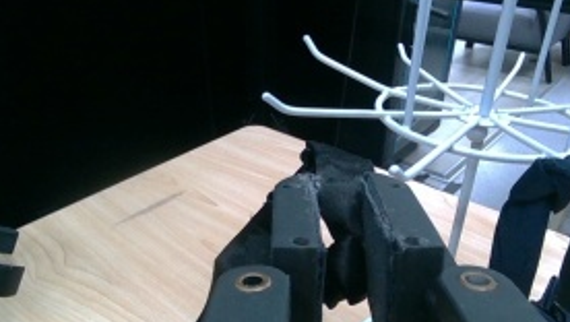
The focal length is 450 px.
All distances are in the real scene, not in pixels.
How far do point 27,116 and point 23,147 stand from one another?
7.4 cm

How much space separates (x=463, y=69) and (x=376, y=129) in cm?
185.9

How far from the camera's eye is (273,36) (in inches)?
58.22

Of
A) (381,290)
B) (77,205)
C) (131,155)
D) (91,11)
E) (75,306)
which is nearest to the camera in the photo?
(381,290)

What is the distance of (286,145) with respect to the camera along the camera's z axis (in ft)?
2.091

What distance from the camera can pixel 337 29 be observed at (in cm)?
137.3

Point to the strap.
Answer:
(333, 166)

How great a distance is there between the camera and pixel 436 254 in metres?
0.073

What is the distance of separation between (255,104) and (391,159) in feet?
1.886

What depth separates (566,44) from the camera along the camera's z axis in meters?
3.190

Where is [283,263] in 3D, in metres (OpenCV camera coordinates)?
(0.000, 0.017, 0.075)

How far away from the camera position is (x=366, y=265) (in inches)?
3.55

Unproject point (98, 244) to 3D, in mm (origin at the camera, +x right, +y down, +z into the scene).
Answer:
(-185, 83, 448)

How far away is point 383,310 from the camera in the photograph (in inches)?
3.09

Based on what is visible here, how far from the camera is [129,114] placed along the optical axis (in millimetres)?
1263

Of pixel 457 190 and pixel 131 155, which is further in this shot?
pixel 457 190

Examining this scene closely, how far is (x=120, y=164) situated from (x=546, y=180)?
50.40 inches

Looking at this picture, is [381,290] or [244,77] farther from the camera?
[244,77]
